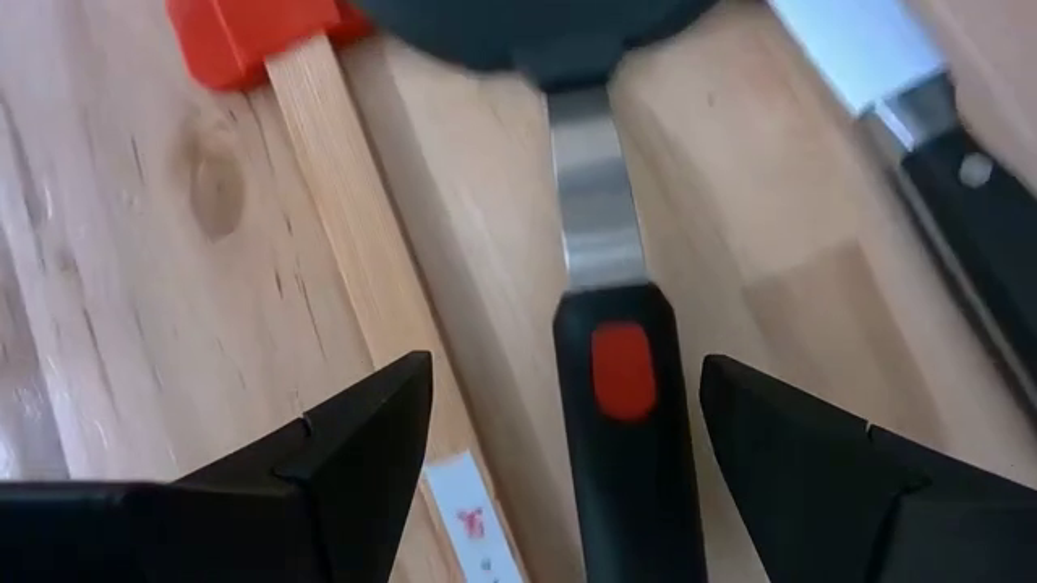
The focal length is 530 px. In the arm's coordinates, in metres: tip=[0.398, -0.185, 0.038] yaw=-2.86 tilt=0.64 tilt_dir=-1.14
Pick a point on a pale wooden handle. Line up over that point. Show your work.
Pale wooden handle: at (350, 243)
Going straight down, the gripper lands at: (570, 387)
Error right in the image ~ -0.057 m
Error up in the image ~ 0.040 m
Image right, in the arm's axes = (cos(yaw), sin(yaw)) = (cos(-2.86), sin(-2.86)) = (-0.961, -0.278)
Image up, in the arm's axes = (-sin(yaw), cos(yaw)) = (0.278, -0.961)
Move = error right * image right + error up * image up = -0.057 * (-0.961, -0.278) + 0.040 * (0.278, -0.961) = (0.066, -0.023) m
New position = tip + move = (0.398, -0.185) + (0.066, -0.023) = (0.464, -0.208) m
Length of the move = sqrt(0.066**2 + (-0.023)**2) = 0.070 m
Lined up to begin with (within 0.02 m)? 0.070 >= 0.02, so no
